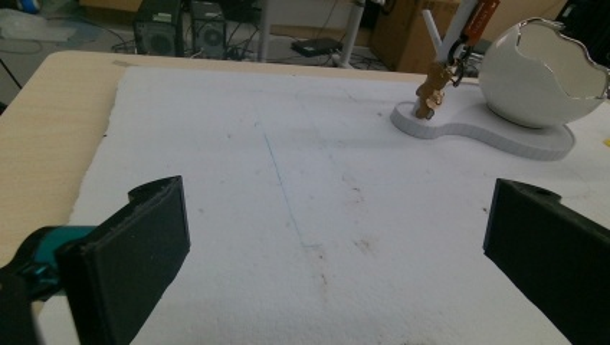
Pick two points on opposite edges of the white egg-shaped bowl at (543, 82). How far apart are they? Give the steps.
Real span ≈ 12.7 cm
Edge pixels: (498, 38), (578, 118)
Span in pixels = √((578 − 498)² + (118 − 38)²) = 113 px
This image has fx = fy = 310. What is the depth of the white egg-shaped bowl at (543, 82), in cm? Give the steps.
Distance = focal length × real span ÷ span in pixels = 310 × 12.7 ÷ 113 = 34.8 cm
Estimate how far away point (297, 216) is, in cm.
22.3
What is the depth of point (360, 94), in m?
0.396
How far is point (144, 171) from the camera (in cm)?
22.8
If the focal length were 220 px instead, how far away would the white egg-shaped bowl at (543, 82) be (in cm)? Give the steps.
Distance = focal length × real span ÷ span in pixels = 220 × 12.7 ÷ 113 = 24.7 cm
